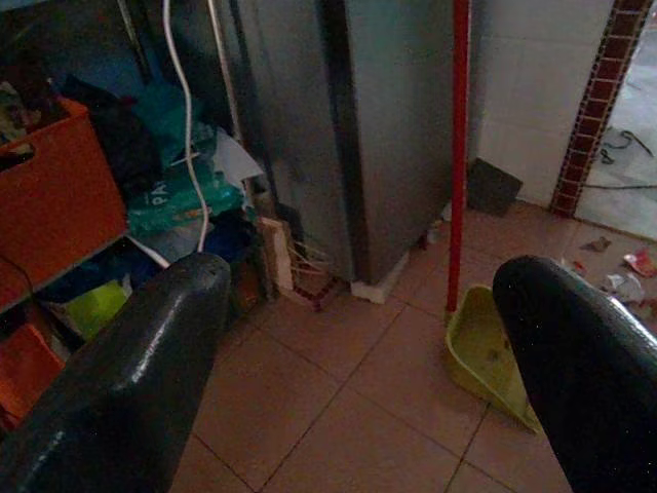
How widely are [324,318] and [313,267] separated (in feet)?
0.478

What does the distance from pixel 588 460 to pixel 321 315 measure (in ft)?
3.555

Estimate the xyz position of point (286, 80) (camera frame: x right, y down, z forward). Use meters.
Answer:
(-0.087, -0.326, 0.817)

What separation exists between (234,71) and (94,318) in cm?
57.1

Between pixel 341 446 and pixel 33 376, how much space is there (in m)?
0.589

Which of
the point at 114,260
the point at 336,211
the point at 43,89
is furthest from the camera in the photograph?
the point at 336,211

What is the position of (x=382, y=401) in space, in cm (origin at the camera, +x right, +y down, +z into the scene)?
(11.5, 34.7, 94.2)

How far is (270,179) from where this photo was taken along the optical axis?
3.456ft

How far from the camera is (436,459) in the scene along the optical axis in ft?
2.763

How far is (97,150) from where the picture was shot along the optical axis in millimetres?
636

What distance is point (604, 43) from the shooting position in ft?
3.329

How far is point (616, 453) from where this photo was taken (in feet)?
0.200

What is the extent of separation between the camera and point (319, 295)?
113.7 centimetres

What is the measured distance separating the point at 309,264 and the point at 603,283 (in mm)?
782

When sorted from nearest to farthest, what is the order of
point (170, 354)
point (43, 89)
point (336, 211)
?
point (170, 354) → point (43, 89) → point (336, 211)

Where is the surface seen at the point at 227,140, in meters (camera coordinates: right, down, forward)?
(-0.223, -0.229, 0.896)

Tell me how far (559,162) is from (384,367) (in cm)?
81.5

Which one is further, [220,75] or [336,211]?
[336,211]

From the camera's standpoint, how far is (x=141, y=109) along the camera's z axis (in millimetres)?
897

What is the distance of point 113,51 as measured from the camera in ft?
3.094

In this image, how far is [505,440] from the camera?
0.857 m

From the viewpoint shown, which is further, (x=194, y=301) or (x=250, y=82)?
(x=250, y=82)

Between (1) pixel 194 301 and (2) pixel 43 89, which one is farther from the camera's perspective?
(2) pixel 43 89
